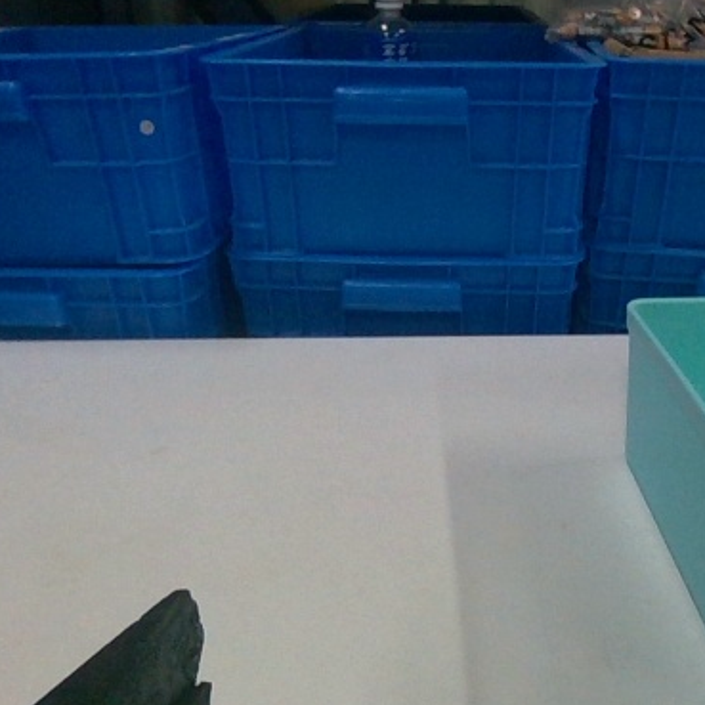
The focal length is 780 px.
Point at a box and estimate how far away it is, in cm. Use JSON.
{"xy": [448, 153], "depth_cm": 61.7}
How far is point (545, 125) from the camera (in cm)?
60.7
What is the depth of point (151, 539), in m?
0.416
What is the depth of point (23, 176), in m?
0.589
